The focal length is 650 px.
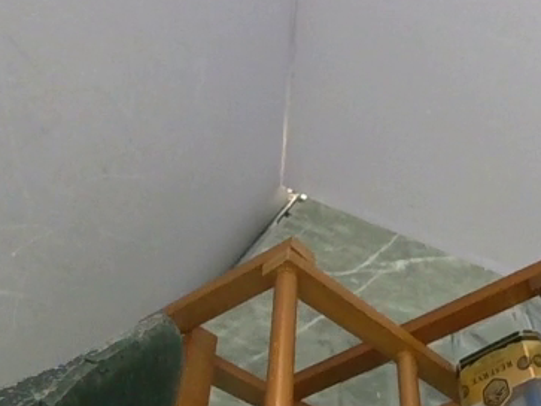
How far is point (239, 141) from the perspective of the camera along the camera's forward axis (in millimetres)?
631

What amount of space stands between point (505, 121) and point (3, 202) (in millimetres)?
416

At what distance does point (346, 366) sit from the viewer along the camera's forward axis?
1.409 feet

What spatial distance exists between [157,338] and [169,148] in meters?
0.400

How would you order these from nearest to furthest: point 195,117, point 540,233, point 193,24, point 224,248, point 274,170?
1. point 193,24
2. point 195,117
3. point 540,233
4. point 224,248
5. point 274,170

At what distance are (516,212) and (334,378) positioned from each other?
0.293 metres

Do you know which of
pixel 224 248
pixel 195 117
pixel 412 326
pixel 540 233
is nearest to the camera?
pixel 412 326

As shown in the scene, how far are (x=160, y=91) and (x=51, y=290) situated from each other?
157mm

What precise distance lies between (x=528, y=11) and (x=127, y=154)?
1.102ft

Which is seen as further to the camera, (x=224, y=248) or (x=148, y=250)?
(x=224, y=248)

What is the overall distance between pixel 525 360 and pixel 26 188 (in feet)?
1.030

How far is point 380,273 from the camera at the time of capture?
660 mm

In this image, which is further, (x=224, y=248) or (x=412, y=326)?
(x=224, y=248)

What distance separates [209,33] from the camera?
1.712ft

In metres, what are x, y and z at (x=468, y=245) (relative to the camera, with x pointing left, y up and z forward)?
(-0.215, -0.046, 0.674)

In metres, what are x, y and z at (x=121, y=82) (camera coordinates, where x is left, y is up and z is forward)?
(0.094, 0.077, 0.452)

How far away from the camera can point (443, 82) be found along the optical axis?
1.941 ft

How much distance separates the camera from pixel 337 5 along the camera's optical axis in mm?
609

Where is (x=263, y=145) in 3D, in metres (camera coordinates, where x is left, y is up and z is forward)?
(0.004, 0.058, 0.682)

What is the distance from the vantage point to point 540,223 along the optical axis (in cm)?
61.2

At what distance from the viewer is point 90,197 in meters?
0.461

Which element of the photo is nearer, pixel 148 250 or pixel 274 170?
pixel 148 250

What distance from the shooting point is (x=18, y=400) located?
0.098m
